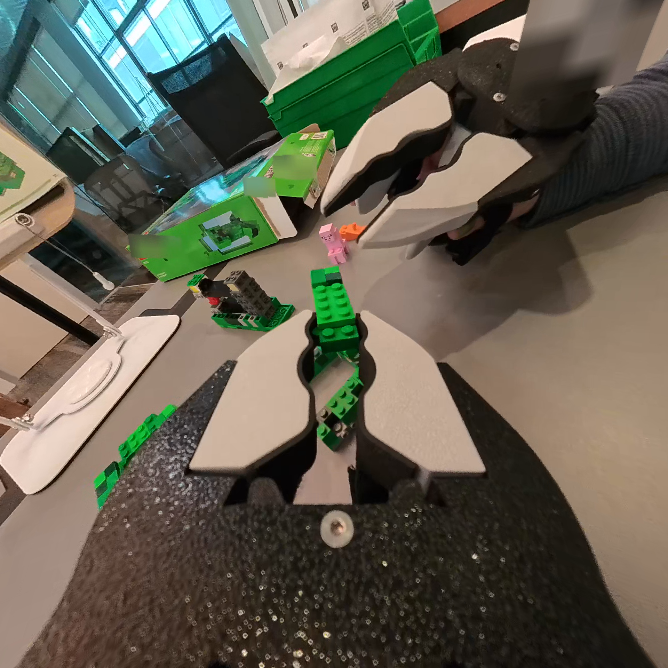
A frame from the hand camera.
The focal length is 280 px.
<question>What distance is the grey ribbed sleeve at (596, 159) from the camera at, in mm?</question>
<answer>175 millimetres</answer>
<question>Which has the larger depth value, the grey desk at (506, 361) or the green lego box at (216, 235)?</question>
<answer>the green lego box</answer>
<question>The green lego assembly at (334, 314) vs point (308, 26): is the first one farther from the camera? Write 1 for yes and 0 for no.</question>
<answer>0</answer>
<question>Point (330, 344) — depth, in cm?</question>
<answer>11.4 centimetres</answer>
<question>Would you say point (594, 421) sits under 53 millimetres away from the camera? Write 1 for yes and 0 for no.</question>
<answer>0</answer>
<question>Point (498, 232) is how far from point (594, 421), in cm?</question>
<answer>15.6 centimetres</answer>
